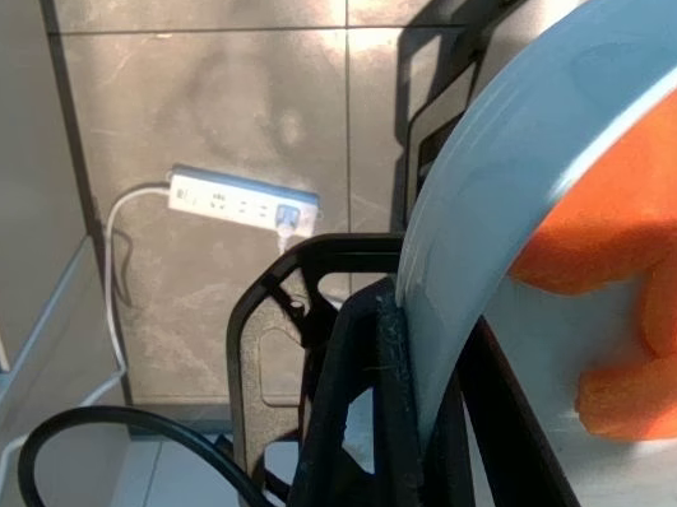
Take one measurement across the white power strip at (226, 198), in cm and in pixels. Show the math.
Actual size ≈ 20.9 cm
Endpoints: (169, 186), (316, 219)
Apparent size = √((316 - 169)² + (219 - 186)²) = 151 px
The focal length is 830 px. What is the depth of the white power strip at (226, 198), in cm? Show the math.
Depth = focal length × actual size / apparent size = 830 × 20.9 / 151 = 114.9 cm
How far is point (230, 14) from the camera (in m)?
1.04
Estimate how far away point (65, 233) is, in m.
1.03
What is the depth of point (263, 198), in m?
1.16
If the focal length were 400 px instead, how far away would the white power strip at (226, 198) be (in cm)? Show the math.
Depth = focal length × actual size / apparent size = 400 × 20.9 / 151 = 55.4 cm
